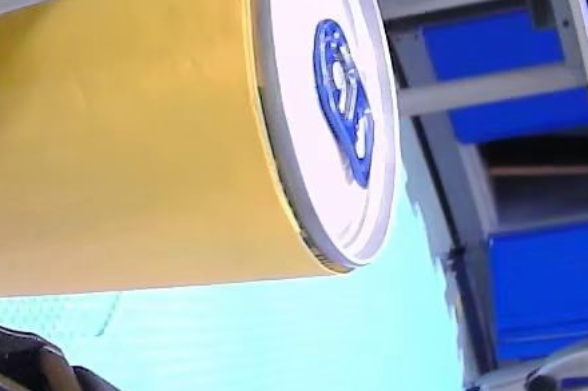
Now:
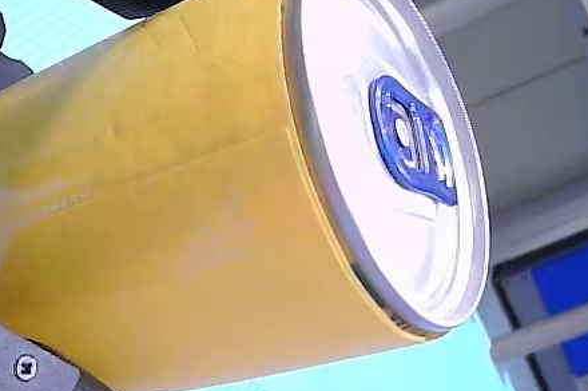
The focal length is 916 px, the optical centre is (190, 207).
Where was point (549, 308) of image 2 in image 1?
[439, 73]
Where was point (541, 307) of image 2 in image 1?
[431, 70]
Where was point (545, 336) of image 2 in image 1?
[433, 101]
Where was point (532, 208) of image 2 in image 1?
out of view
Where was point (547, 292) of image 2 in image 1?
[437, 56]
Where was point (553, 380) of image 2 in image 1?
[437, 143]
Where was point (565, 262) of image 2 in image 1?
[458, 29]
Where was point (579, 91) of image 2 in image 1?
out of view
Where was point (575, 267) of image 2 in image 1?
[467, 36]
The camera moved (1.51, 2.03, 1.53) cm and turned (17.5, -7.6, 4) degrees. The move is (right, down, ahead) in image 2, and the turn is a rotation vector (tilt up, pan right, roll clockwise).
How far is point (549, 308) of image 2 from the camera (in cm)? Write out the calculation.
In image 1: (439, 73)
Lens distortion: too large to triangulate
Depth by eye ≈ 254.7 cm
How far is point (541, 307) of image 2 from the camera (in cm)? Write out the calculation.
In image 1: (431, 70)
Lens distortion: too large to triangulate
Depth by eye ≈ 258.2 cm
